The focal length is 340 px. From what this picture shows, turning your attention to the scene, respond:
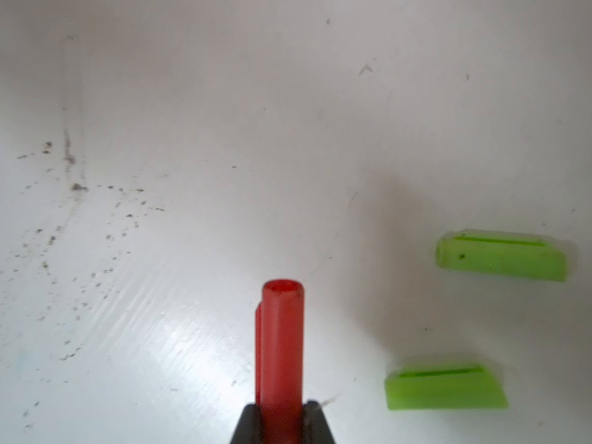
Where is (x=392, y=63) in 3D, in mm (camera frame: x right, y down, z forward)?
(41, -63, 151)

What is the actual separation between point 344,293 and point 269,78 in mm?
97

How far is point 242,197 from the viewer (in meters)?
0.16

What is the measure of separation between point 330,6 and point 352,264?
0.357ft

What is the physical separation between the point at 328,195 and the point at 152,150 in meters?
0.09

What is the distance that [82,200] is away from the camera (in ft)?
0.57

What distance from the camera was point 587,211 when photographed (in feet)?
0.44

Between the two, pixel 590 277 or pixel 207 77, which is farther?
pixel 207 77

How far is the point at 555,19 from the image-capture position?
142 mm

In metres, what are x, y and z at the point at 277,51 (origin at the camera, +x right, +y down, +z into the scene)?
(-0.009, -0.074, 0.161)

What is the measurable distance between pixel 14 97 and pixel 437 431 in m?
0.27

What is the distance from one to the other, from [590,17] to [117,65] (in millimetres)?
210

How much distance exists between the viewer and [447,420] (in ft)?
0.44

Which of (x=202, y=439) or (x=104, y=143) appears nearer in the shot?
(x=202, y=439)

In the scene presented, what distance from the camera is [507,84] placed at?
143 millimetres

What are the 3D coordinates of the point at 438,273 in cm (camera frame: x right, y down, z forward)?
(5.7, 2.0, 14.1)

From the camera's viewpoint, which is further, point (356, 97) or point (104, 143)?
point (104, 143)

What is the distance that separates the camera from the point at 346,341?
0.472 feet

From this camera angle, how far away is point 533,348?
0.436 feet

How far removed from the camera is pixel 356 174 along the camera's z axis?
149mm

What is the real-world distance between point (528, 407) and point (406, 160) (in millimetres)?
99
